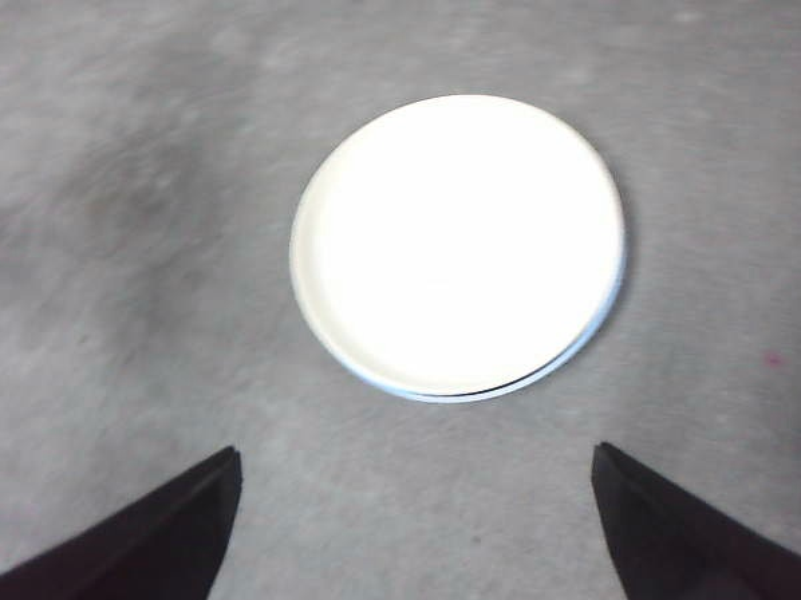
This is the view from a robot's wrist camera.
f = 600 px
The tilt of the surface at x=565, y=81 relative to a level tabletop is 0 degrees.
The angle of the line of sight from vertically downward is 28 degrees.
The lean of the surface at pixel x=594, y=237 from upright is 56 degrees.
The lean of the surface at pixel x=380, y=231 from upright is 79 degrees.
